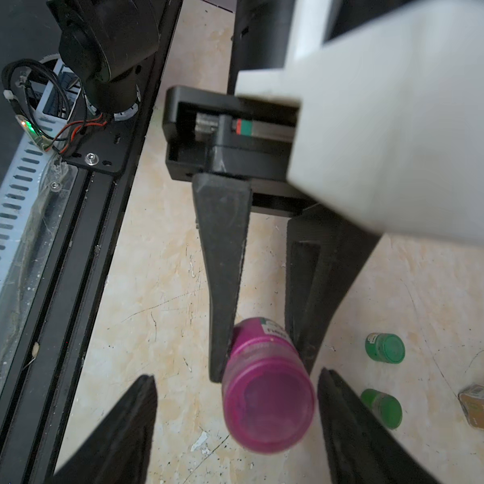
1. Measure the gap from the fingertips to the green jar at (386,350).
About 12.6 inches
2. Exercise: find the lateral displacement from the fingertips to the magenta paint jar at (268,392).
Right 0.4 inches
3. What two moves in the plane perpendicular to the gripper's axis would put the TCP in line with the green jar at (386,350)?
Right 7.4 inches, down 7.3 inches
